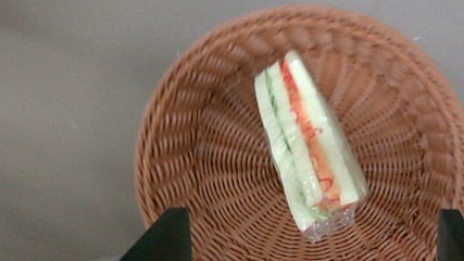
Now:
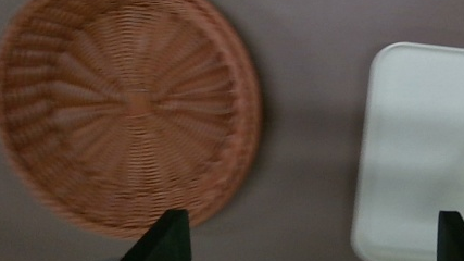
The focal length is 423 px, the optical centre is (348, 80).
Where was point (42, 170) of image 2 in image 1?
hidden
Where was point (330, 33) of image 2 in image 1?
out of view
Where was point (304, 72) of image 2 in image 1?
out of view
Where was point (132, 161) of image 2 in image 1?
[270, 226]
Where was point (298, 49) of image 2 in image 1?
out of view
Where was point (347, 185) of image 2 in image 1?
out of view
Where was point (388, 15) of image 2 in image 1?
out of view
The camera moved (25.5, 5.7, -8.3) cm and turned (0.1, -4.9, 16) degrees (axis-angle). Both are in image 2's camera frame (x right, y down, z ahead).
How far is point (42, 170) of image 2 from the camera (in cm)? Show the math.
In image 1: hidden, so can't triangulate
Depth by eye ~ 47.1 cm
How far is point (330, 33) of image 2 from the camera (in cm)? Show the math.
In image 1: out of view, so can't triangulate
Depth by eye ~ 48.4 cm
